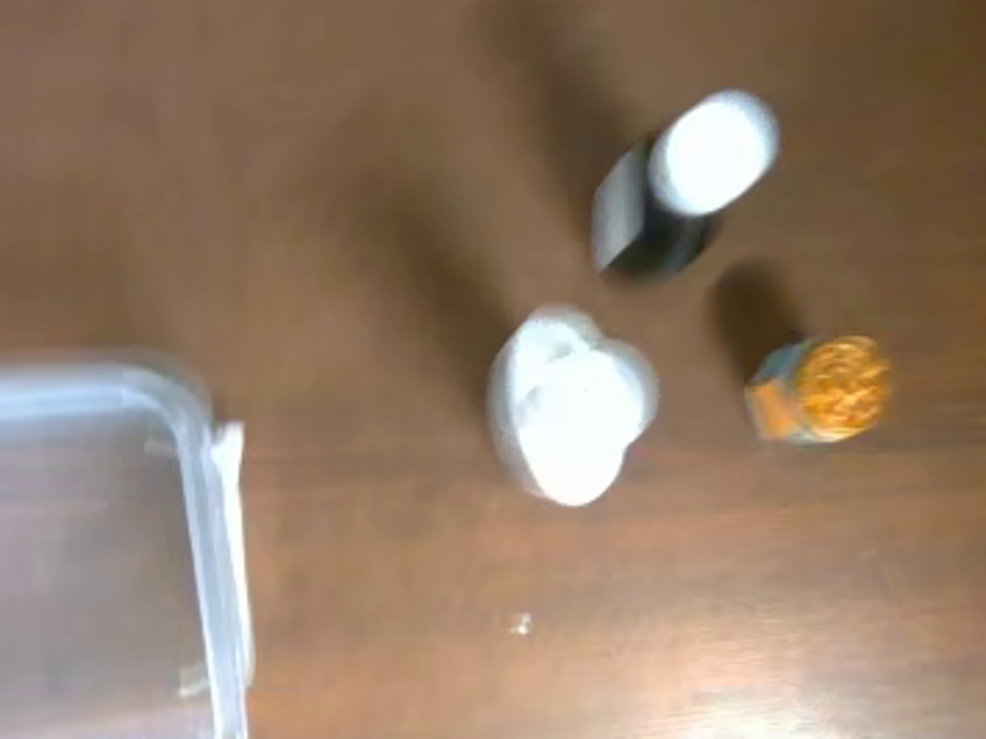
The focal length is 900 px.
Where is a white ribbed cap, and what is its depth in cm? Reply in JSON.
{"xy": [712, 156], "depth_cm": 28.4}
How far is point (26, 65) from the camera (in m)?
0.341
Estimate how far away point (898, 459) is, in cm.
42.4
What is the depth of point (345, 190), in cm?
36.7
